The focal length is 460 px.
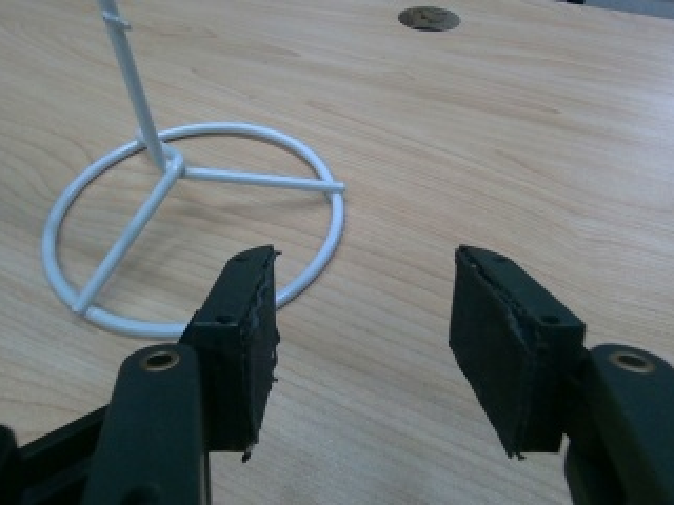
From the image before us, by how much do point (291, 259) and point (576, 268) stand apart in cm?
12.0

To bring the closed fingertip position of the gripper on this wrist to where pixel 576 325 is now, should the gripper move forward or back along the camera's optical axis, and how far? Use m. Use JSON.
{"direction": "back", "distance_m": 0.042}

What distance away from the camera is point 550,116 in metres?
0.27

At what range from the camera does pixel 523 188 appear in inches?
9.00

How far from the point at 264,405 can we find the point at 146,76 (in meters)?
0.28

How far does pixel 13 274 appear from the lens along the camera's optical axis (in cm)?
18.9

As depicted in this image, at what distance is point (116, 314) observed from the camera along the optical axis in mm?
175

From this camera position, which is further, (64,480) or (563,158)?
(563,158)

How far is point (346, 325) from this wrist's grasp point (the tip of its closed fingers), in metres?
0.07

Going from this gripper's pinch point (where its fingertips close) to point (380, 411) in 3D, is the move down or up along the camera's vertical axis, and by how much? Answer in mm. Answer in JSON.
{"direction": "down", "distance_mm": 47}

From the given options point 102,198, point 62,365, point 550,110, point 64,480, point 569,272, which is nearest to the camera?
point 64,480

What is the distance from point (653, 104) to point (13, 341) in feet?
1.18

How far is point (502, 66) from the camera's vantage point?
1.026 feet

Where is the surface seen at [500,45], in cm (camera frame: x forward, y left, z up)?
(33.3, -11.8, 15.1)

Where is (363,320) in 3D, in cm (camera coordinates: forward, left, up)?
(17.6, -1.0, -2.6)

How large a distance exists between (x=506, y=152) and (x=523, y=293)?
188 millimetres

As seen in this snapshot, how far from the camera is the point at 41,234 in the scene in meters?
0.20

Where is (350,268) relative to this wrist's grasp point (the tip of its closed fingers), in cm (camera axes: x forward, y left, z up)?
(8.1, 0.0, 0.0)

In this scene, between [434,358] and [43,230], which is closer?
[434,358]

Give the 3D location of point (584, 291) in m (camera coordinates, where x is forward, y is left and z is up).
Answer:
(0.187, -0.100, -0.016)

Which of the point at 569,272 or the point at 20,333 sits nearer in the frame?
the point at 20,333

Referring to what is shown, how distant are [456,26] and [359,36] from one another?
0.256ft

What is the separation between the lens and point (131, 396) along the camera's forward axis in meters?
0.06

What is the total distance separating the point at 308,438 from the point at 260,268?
7.9 centimetres

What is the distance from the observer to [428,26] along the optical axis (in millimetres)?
354

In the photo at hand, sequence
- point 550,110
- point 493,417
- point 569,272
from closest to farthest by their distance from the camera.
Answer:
point 493,417 < point 569,272 < point 550,110

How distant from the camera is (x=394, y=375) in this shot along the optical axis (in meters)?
0.16
